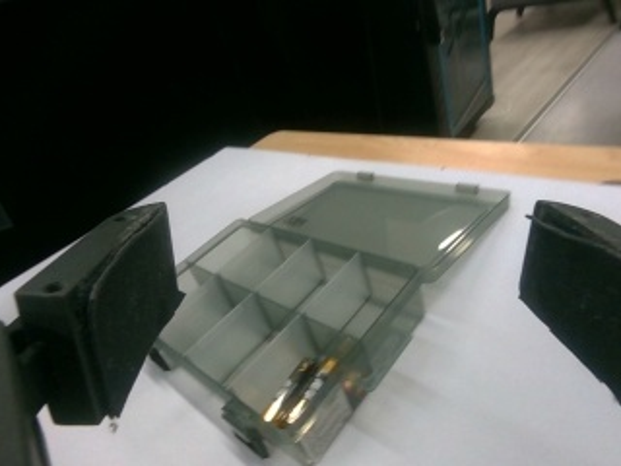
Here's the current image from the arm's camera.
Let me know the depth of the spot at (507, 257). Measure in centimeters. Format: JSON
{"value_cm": 30.9}
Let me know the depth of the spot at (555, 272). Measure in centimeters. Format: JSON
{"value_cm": 8.6}
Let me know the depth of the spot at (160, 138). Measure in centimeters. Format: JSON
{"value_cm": 85.0}
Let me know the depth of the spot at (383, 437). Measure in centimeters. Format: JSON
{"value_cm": 22.8}
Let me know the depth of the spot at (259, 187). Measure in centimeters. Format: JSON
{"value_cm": 54.9}
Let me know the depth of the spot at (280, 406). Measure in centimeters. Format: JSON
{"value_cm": 25.1}
